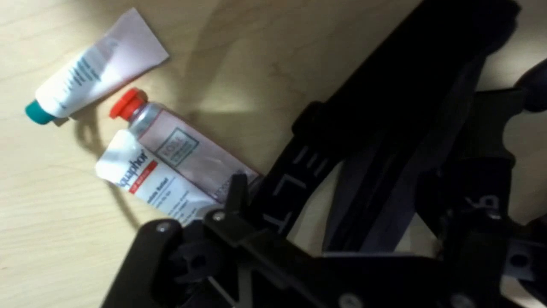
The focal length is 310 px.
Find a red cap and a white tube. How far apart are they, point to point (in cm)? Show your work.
Red cap: pixel (133, 99), depth ≈ 14.1 cm
White tube: pixel (128, 51), depth ≈ 14.1 cm
Offset across the image ≈ 2.1 cm
Depth offset = 14.1 - 14.1 = 0.0 cm
Total distance = √(offset across the image² + depth offset²) = √(2.1² + 0.0²) = 2.1 cm
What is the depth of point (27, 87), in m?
0.15
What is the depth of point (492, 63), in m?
0.14
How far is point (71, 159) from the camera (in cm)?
16.7
